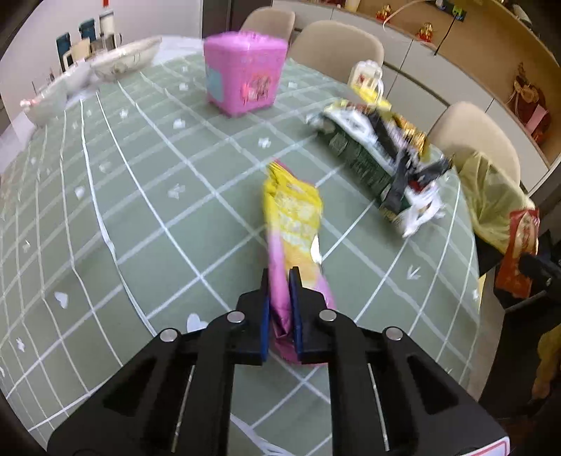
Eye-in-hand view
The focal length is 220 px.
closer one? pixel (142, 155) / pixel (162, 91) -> pixel (142, 155)
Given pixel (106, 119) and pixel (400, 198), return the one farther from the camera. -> pixel (106, 119)
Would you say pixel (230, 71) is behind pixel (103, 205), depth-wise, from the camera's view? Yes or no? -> yes
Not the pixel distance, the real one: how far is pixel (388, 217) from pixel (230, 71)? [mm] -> 212mm
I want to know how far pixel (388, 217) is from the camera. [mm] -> 181mm
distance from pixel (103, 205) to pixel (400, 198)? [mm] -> 261mm
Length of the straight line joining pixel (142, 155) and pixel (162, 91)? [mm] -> 160mm
